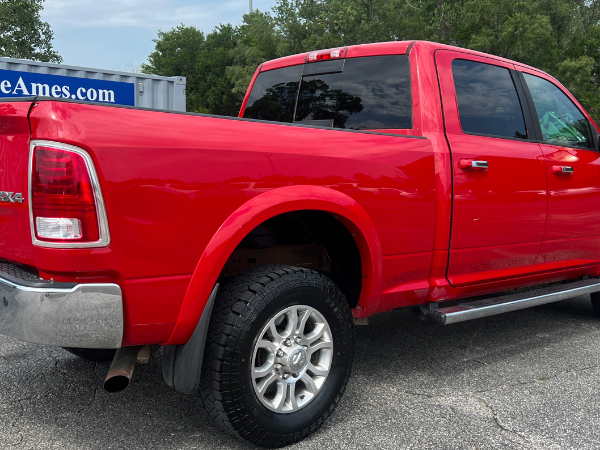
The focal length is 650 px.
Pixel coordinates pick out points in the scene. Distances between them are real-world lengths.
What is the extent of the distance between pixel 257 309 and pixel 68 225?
84 cm

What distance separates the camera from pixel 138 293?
8.21 ft

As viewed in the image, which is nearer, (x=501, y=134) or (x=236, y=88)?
(x=501, y=134)

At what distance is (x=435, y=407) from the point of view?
3.45m

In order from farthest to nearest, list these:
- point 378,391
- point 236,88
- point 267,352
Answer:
1. point 236,88
2. point 378,391
3. point 267,352

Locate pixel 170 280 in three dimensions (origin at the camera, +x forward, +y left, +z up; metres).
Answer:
(2.58, 0.51, -0.22)

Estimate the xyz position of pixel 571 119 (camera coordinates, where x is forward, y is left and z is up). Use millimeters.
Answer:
(4636, -1936, 748)

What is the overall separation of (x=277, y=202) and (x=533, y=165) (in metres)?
2.03

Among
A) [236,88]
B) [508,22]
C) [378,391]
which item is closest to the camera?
[378,391]

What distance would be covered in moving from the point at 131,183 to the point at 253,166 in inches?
21.7

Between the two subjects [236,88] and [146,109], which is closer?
[146,109]

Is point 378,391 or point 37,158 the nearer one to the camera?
point 37,158

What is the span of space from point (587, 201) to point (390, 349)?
1.73 metres

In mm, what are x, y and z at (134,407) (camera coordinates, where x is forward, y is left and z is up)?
(3409, 862, -951)

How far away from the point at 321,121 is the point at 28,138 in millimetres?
2032

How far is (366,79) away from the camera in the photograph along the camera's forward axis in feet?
12.7

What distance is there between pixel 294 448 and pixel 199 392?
1.75 feet

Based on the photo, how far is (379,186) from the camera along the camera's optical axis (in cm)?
321

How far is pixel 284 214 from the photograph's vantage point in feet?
10.2

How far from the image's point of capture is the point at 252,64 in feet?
159

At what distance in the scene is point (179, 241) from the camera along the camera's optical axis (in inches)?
101

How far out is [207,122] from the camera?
264 cm

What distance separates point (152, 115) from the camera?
98.4 inches
